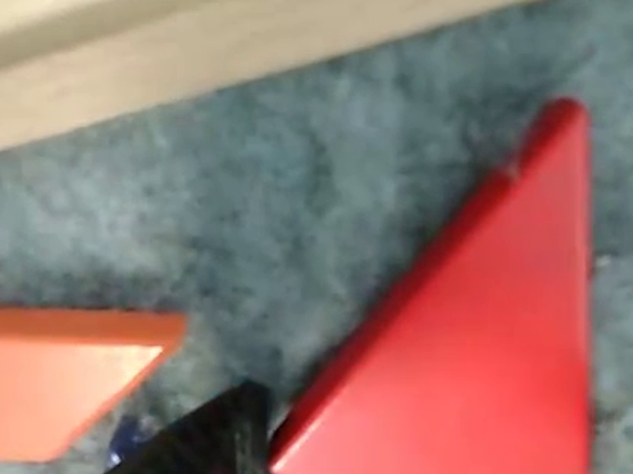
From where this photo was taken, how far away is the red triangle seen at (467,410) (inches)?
4.0 inches.

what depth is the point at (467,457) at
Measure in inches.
4.1 inches.

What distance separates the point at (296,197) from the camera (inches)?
3.9 inches.

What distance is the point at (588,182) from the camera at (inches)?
3.4 inches.

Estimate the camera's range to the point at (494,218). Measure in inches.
3.5 inches.

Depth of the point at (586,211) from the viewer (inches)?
3.5 inches.

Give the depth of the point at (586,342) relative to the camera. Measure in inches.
3.8 inches.

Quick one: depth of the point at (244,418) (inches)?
4.1 inches.

